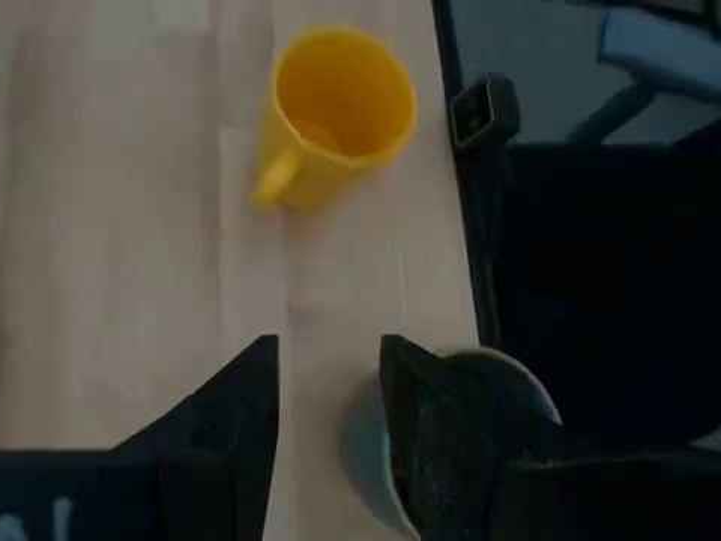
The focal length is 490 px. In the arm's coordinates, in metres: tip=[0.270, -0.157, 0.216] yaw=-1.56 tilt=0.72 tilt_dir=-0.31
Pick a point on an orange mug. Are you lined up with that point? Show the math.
Orange mug: pixel (340, 114)
Where the gripper would land if lowered vertically: (217, 411)
Error right in the image ≈ 0.071 m
Error up in the image ≈ 0.202 m
Image right, in the arm's axes = (cos(yaw), sin(yaw)) = (cos(-1.56), sin(-1.56)) = (0.011, -1.000)
Image up, in the arm's axes = (-sin(yaw), cos(yaw)) = (1.000, 0.011)
Move = error right × image right + error up × image up = 0.071 × (0.011, -1.000) + 0.202 × (1.000, 0.011) = (0.203, -0.069) m
Target = tip + move = (0.270, -0.157) + (0.203, -0.069) = (0.473, -0.226) m
Length of the move = √(0.203² + (-0.069)²) = 0.214 m
Lined up (within 0.02 m)? 0.214 ≥ 0.02, so no
